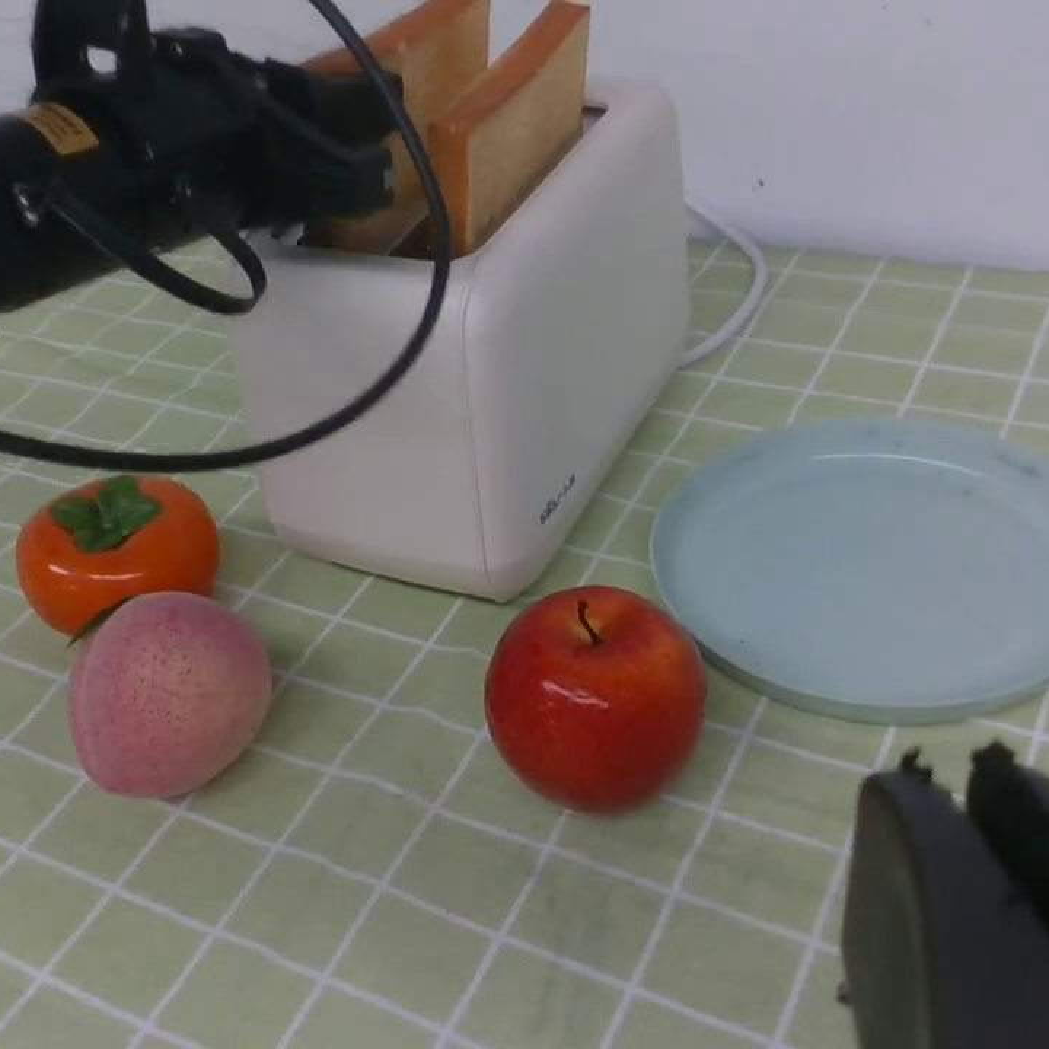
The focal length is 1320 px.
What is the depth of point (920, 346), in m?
0.702
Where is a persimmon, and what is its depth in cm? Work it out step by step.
Position in the image: (120, 541)
Edges: (19, 580), (214, 518)
Span in pixels = √((214 − 19)² + (580 − 518)²) = 205 px
Physical span ≈ 8.9 cm
Distance = focal length × physical span / span in pixels = 1320 × 8.9 / 205 = 57.3 cm
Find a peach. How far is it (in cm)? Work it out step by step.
Position in the image: (172, 668)
Edges: (170, 592), (170, 797)
Span in pixels = 797 − 592 = 205 px
Physical span ≈ 7.9 cm
Distance = focal length × physical span / span in pixels = 1320 × 7.9 / 205 = 50.9 cm
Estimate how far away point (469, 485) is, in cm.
52.2
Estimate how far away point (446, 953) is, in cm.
45.7
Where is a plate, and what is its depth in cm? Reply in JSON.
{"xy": [890, 558], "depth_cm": 57.2}
